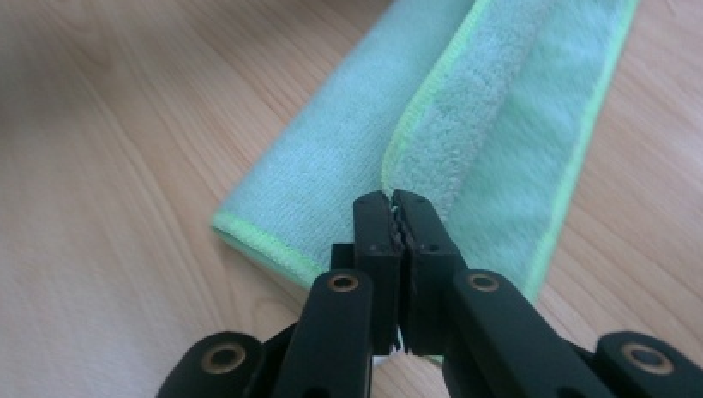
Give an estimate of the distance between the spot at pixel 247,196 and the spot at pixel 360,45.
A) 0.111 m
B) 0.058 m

A) 0.111 m

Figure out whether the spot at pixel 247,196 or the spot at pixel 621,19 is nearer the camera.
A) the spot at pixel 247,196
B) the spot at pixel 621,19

A) the spot at pixel 247,196

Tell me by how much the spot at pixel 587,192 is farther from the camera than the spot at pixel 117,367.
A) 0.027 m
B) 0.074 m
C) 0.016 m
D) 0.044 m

A) 0.027 m

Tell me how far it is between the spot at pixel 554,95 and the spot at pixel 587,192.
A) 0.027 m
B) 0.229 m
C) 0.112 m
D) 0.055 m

D) 0.055 m

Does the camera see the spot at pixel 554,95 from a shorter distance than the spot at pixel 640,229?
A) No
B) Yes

A) No

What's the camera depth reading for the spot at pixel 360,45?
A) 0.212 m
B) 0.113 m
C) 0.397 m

A) 0.212 m

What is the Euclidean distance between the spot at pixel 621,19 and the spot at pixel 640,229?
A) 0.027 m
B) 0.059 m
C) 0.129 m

C) 0.129 m

